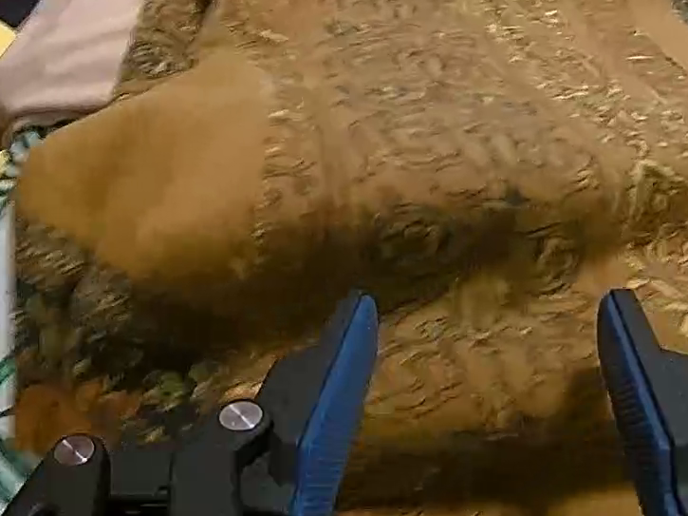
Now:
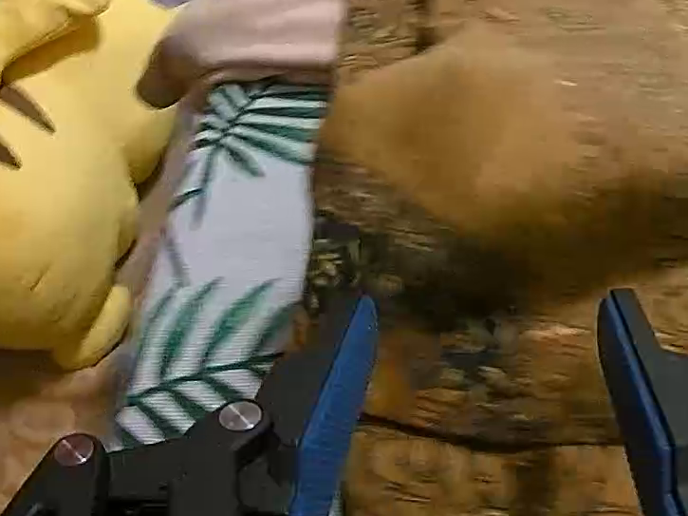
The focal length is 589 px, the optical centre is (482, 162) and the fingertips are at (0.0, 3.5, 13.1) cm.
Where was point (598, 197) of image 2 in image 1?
[282, 237]
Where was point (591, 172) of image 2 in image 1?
[273, 211]
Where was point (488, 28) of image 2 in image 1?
[237, 56]
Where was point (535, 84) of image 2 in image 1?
[239, 117]
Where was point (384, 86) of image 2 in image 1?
[71, 136]
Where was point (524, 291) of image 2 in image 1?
[227, 343]
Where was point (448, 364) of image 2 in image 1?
[144, 423]
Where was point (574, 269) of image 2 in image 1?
[270, 318]
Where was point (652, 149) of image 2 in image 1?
[355, 179]
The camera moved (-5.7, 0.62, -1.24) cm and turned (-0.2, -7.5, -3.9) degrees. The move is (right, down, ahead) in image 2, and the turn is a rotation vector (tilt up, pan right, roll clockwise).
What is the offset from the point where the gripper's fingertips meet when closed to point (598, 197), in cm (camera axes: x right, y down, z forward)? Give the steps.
Same point in image 1: (282, 237)
Lens distortion: small
Corrected for the turn = (282, 237) rotated by (0.2, 7.5, 3.9) degrees = (360, 222)
Parallax in x = 360 - 598 = -238 px
Pixels from centre = 360 - 482 = -122 px
Depth = (focal length * move right - pixels from centre * move ahead) / parallax = (589 * (-5.7) - (-122) * (-1.24)) / (-238) = (-3357.3 - 151.28) / (-238) = -3508.58 / (-238) = 14.7 cm
Right of the camera = (x - centre x) * depth / focal length = (598 - 482) * 14.7 / 589 = 2.9 cm
Down from the camera = (y - centre y) * depth / focal length = (197 - 162) * 14.7 / 589 = 0.9 cm
From the fingertips = (right, down, depth) - fingertips = (2.9, 0.9, 14.7) - (0.0, 3.5, 13.1) = (2.9, -2.6, 1.6) cm
Between the fingers? no
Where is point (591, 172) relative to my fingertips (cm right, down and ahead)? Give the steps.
Same point in image 1: (273, 211)
Lens distortion: small
Corrected for the turn = (273, 211) rotated by (0.2, 7.5, 3.9) degrees = (354, 196)
Parallax in x = 354 - 591 = -237 px
Pixels from centre = 354 - 482 = -128 px
Depth = (focal length * move right - pixels from centre * move ahead) / parallax = (589 * (-5.7) - (-128) * (-1.24)) / (-237) = (-3357.3 - 158.72) / (-237) = -3516.02 / (-237) = 14.8 cm
Right of the camera = (x - centre x) * depth / focal length = (591 - 482) * 14.8 / 589 = 2.7 cm
Down from the camera = (y - centre y) * depth / focal length = (172 - 162) * 14.8 / 589 = 0.3 cm
From the fingertips = (right, down, depth) - fingertips = (2.7, 0.3, 14.8) - (0.0, 3.5, 13.1) = (2.7, -3.2, 1.7) cm
Between the fingers? no
